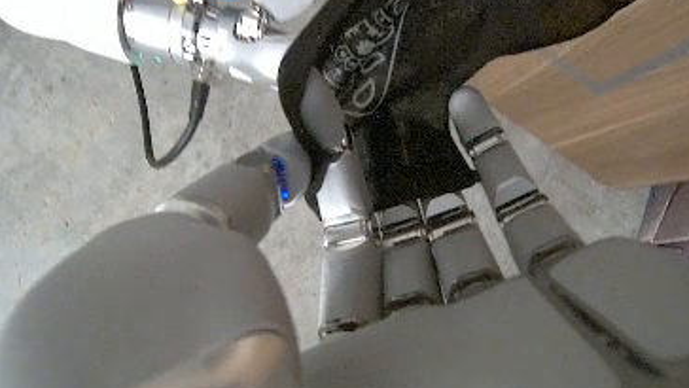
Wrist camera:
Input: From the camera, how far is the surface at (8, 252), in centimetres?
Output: 68.8
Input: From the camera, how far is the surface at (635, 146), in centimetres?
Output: 74.7
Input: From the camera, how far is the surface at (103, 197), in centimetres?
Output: 72.1
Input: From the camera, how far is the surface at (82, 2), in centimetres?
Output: 32.1
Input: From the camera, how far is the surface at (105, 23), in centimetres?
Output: 32.6
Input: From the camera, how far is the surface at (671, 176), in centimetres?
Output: 76.8
